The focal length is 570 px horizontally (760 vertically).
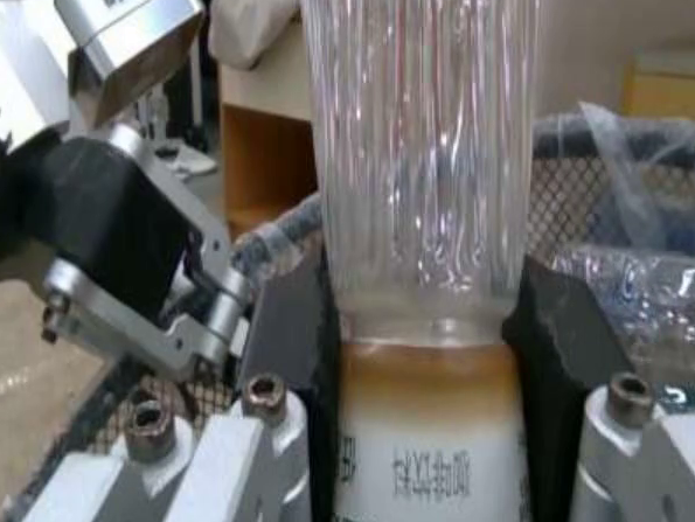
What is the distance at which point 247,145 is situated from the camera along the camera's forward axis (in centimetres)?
140.5

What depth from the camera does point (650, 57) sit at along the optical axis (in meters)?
0.995

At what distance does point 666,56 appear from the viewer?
3.245 ft

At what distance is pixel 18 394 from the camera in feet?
3.052

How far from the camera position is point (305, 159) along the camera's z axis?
148.3cm

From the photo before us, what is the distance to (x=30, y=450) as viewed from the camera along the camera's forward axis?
2.690ft
